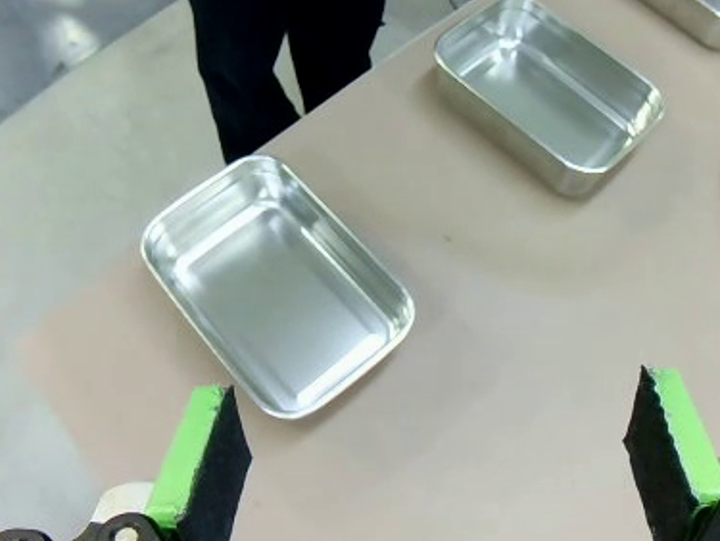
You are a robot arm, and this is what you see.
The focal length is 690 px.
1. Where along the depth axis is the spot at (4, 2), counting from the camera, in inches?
73.1 inches
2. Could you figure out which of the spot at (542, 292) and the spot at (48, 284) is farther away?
The spot at (48, 284)
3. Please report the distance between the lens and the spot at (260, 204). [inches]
22.1 inches
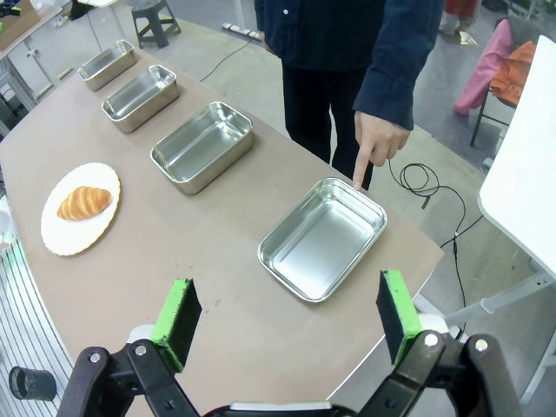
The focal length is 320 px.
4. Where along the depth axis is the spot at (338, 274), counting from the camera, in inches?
19.0 inches
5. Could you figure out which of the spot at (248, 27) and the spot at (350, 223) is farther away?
The spot at (248, 27)
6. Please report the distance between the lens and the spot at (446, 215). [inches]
58.1 inches
